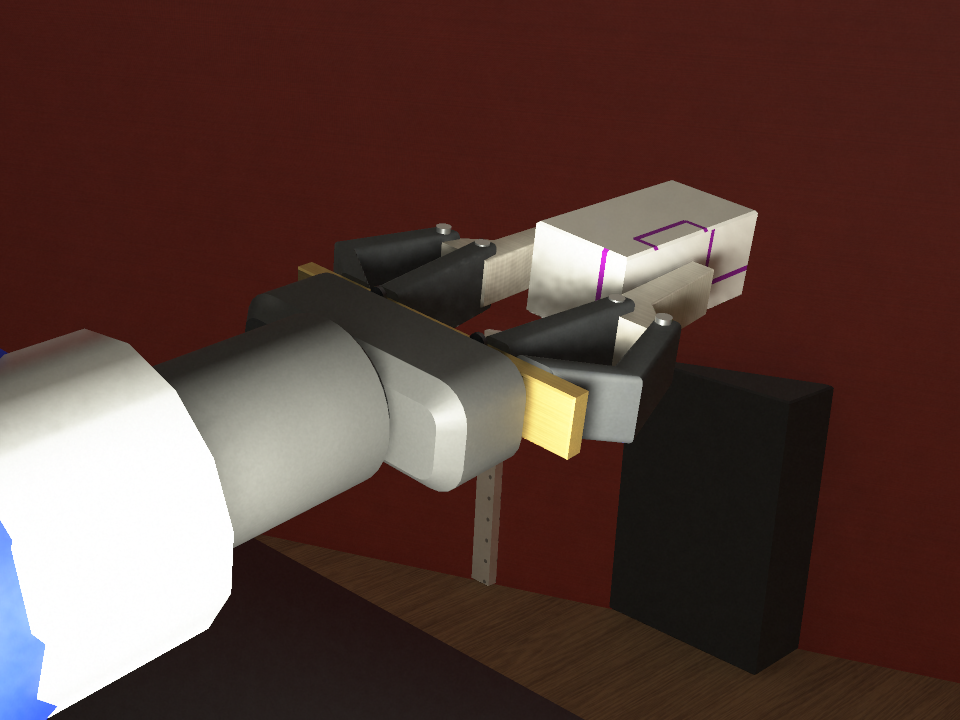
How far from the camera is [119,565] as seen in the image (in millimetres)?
223

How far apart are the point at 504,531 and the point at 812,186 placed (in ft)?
3.356

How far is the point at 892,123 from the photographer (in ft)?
7.797

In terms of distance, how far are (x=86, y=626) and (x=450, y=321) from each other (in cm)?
16.0

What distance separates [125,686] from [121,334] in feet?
8.251

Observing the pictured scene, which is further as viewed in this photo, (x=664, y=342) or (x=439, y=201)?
(x=439, y=201)

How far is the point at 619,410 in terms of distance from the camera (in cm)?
30.7

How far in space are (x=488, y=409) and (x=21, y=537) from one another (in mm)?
110

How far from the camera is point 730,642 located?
103.10 inches

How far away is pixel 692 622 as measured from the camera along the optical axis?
2.680 metres

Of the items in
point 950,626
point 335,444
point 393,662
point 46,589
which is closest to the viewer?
point 46,589

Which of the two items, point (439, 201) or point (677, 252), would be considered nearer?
point (677, 252)

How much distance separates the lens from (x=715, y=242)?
38.6 centimetres

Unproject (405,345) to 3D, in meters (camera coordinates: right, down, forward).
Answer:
(-0.017, -0.003, 0.296)

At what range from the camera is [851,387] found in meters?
2.528

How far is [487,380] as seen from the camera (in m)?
0.288

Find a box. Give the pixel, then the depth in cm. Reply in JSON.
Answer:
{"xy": [638, 246], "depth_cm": 36.3}

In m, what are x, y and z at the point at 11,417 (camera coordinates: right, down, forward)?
(-0.081, 0.010, 0.221)
